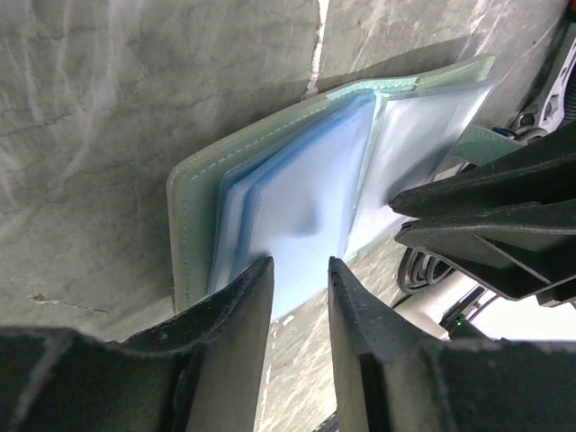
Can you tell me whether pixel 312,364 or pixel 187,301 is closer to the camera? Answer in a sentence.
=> Pixel 187,301 is nearer.
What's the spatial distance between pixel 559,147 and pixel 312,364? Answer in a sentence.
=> I get 0.208 metres.
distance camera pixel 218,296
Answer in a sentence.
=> I'd say 0.102 metres.
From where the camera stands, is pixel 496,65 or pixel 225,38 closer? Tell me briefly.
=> Pixel 225,38, by the look of it.
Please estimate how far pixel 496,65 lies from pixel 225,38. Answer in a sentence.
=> My estimate is 0.168 metres.
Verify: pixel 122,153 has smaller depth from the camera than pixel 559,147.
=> yes
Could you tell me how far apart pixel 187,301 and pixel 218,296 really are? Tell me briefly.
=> Looks like 0.036 metres.
